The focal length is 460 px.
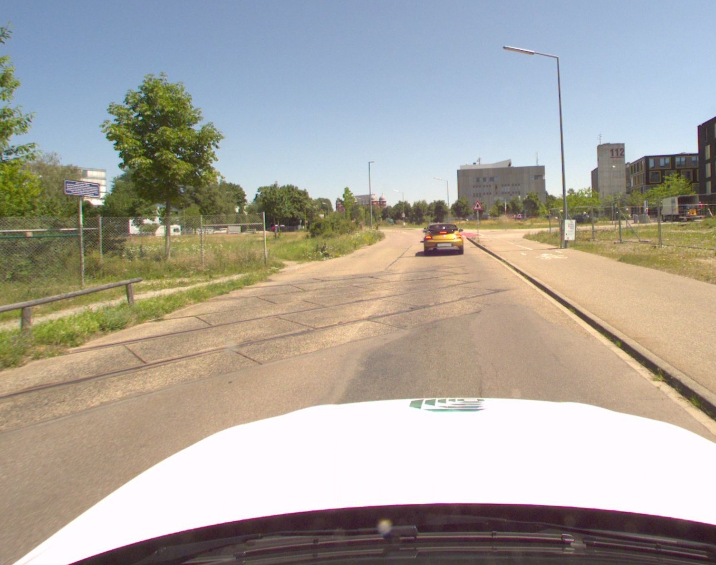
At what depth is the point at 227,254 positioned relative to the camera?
1728 cm

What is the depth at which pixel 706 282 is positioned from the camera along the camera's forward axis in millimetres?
8269

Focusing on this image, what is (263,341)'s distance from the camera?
266 inches

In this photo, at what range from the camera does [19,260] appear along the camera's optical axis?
15948 mm

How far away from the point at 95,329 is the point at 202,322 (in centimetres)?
143

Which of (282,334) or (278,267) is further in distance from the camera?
(278,267)

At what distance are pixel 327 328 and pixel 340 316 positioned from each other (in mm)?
819

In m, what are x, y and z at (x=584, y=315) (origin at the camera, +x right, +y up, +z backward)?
(3.42, -0.51, -6.57)

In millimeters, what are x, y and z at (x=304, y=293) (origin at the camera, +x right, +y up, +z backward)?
(-1083, -213, -10818)

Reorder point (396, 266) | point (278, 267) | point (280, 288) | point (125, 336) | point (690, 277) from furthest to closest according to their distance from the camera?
1. point (278, 267)
2. point (396, 266)
3. point (280, 288)
4. point (690, 277)
5. point (125, 336)

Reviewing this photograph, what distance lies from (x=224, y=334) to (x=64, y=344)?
1977 mm

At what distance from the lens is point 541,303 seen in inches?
310

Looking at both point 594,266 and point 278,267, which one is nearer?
point 594,266

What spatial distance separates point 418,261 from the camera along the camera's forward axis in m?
17.6

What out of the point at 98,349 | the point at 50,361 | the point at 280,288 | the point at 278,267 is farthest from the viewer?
the point at 278,267

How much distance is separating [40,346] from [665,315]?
330 inches

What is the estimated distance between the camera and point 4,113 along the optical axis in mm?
10032

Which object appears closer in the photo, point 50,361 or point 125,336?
point 50,361

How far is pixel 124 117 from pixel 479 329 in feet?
51.4

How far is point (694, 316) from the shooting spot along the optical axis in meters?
5.76

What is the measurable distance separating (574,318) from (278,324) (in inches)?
180

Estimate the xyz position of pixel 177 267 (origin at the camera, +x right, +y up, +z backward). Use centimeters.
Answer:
(-589, 62, -1703)

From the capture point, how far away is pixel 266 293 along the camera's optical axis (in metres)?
11.2
